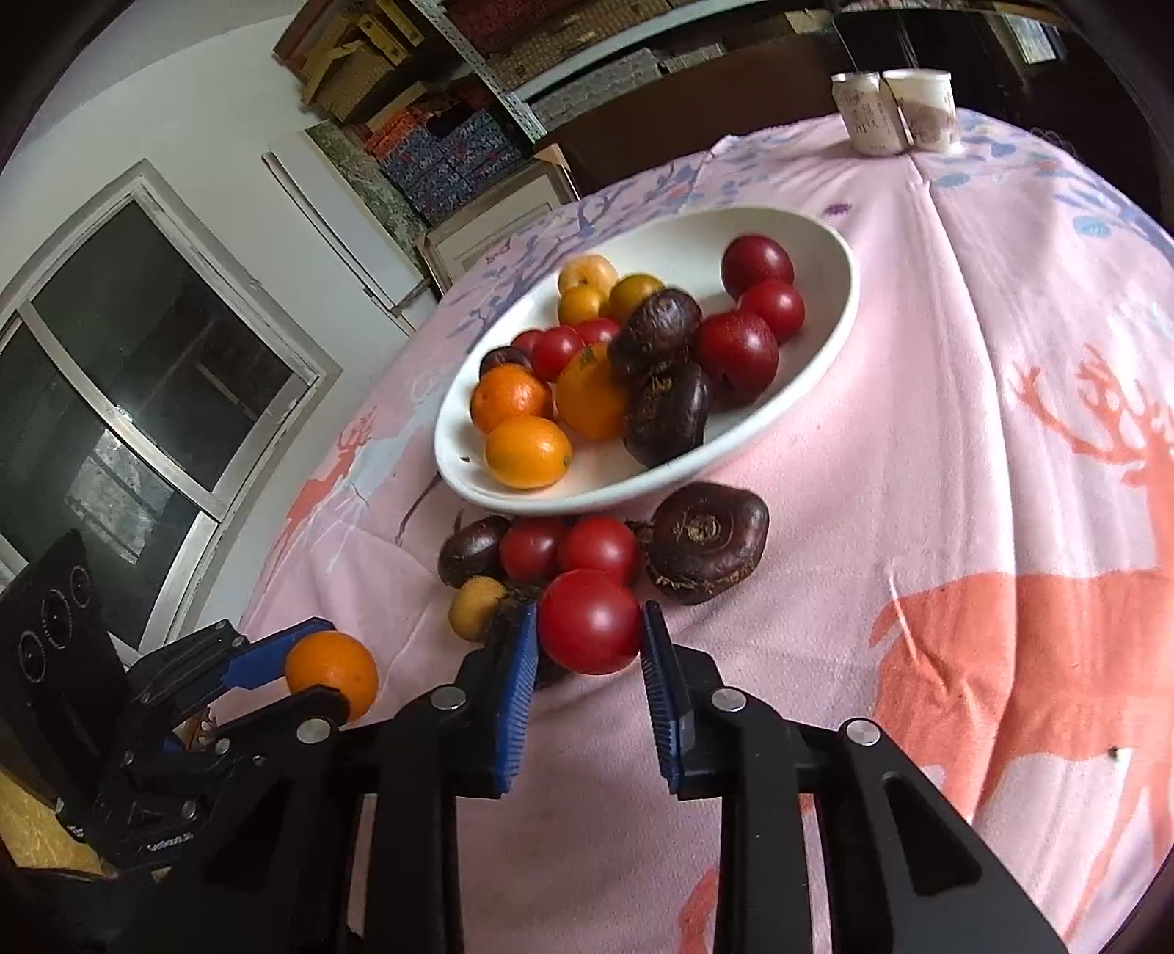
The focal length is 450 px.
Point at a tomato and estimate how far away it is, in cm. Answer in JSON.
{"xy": [588, 621], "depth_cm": 11.4}
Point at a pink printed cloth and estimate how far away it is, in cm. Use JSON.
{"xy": [963, 574], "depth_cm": 10.0}
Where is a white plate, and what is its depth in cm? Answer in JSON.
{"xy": [679, 249], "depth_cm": 28.7}
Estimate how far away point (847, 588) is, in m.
0.12
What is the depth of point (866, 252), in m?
0.21
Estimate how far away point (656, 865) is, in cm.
9.8
